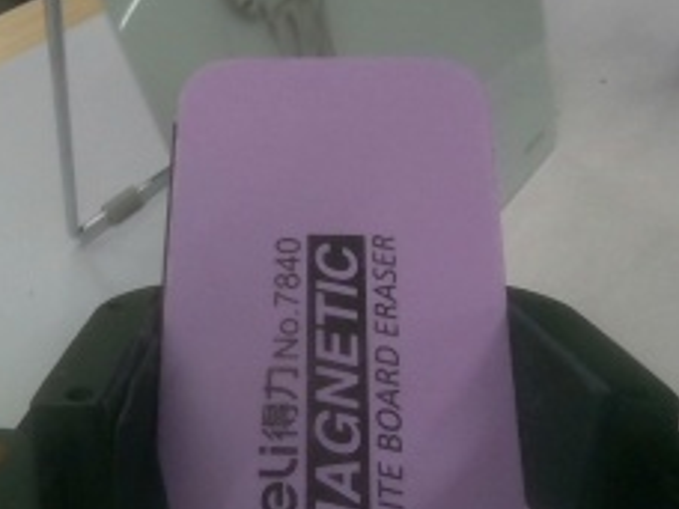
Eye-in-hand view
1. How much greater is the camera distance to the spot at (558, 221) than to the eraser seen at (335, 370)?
23.3 cm.
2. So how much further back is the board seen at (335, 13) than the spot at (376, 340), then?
13.5 cm.
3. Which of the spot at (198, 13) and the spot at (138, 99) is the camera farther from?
The spot at (138, 99).
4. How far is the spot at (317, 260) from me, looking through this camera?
8.2 cm.
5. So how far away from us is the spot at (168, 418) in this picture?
7.6 cm.
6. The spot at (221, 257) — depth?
8.2 cm.
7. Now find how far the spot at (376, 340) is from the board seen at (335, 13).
16.2 cm.
